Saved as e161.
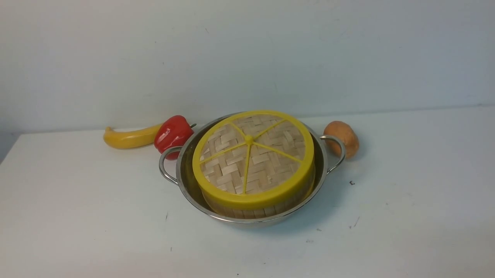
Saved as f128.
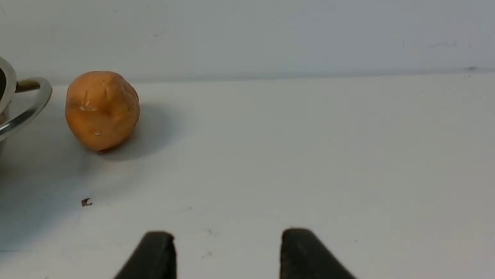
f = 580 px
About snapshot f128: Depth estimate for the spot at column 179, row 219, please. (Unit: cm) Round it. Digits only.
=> 41
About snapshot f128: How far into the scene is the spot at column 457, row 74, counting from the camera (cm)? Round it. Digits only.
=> 57
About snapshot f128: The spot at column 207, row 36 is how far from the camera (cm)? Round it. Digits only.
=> 57
